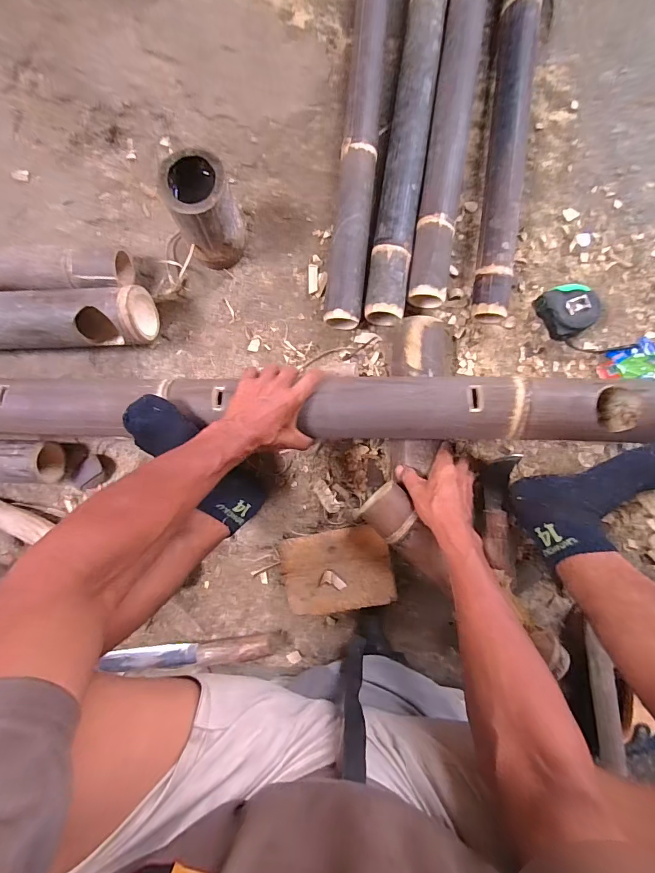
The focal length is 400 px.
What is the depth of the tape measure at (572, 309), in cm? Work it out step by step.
Edge pixels: (544, 326), (596, 293)
True size ≈ 9.7 cm
Size in the image = √((596 − 544)² + (326 − 293)²) = 62 px
Distance = focal length × true size ÷ size in the image = 400 × 9.7 ÷ 62 = 62.6 cm
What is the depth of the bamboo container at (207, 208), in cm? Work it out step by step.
Edge pixels: (180, 150), (228, 269)
True size ≈ 19.6 cm
Size in the image = √((228 − 180)² + (269 − 150)²) = 128 px
Distance = focal length × true size ÷ size in the image = 400 × 19.6 ÷ 128 = 61.3 cm
